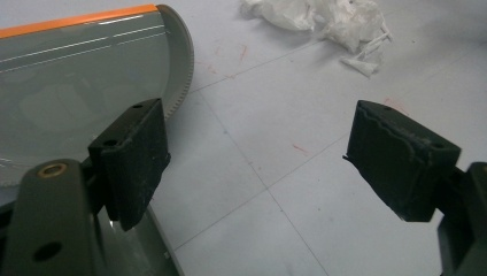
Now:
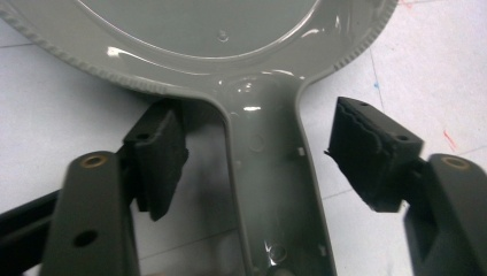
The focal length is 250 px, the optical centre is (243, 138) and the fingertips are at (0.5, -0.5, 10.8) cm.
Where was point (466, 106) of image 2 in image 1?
[303, 122]
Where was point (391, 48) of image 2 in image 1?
[228, 105]
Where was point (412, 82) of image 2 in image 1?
[254, 121]
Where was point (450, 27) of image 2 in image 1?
[268, 79]
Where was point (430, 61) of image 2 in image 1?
[262, 104]
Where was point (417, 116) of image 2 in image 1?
[267, 142]
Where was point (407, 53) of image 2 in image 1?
[242, 104]
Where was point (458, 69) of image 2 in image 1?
[286, 102]
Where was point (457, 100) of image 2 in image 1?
[294, 121]
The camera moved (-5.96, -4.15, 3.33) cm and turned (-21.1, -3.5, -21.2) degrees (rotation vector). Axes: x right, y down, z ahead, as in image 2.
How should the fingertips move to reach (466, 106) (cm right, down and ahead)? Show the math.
Same point in image 1: (303, 122)
Lens distortion: small
Corrected for the turn = (303, 122) rotated by (21.1, 3.5, 21.2) degrees = (345, 53)
Parallax in x = 345 - 466 = -121 px
Pixels from centre = 345 - 243 = 102 px
Depth = (focal length · move right - pixels from centre · move ahead) / parallax = (250 · (-5.96) - 102 · 3.33) / (-121) = (-1490 - 339.66) / (-121) = -1829.66 / (-121) = 15.1 cm
Right of the camera = (x - centre x) · depth / focal length = (466 - 243) · 15.1 / 250 = 13.5 cm
Down from the camera = (y - centre y) · depth / focal length = (106 - 138) · 15.1 / 250 = -1.9 cm
Offset = (right, down, depth) - fingertips = (13.5, -1.9, 15.1) - (0.5, -0.5, 10.8) = (13.0, -1.4, 4.3) cm
Would closing now pinch that exact spot? no
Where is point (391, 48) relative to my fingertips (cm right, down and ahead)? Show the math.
Same point in image 1: (228, 105)
Lens distortion: small
Corrected for the turn = (228, 105) rotated by (21.1, 3.5, 21.2) degrees = (275, 3)
Parallax in x = 275 - 391 = -116 px
Pixels from centre = 275 - 243 = 32 px
Depth = (focal length · move right - pixels from centre · move ahead) / parallax = (250 · (-5.96) - 32 · 3.33) / (-116) = (-1490 - 106.56) / (-116) = -1596.56 / (-116) = 13.8 cm
Right of the camera = (x - centre x) · depth / focal length = (391 - 243) · 13.8 / 250 = 8.2 cm
Down from the camera = (y - centre y) · depth / focal length = (48 - 138) · 13.8 / 250 = -5.0 cm
Offset = (right, down, depth) - fingertips = (8.2, -5.0, 13.8) - (0.5, -0.5, 10.8) = (7.7, -4.5, 3.0) cm
Would closing now pinch that exact spot? no
